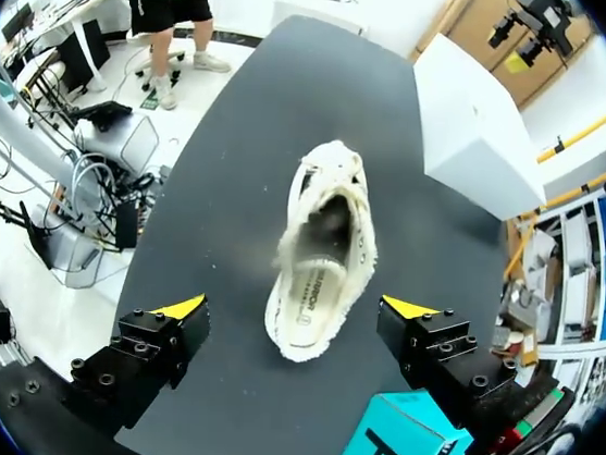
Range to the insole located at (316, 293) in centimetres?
25.8 cm
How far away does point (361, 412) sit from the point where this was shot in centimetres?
25.0 cm
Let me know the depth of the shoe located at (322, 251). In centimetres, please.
21.9 cm
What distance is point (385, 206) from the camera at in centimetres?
33.2 cm
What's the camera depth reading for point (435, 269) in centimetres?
33.0 cm
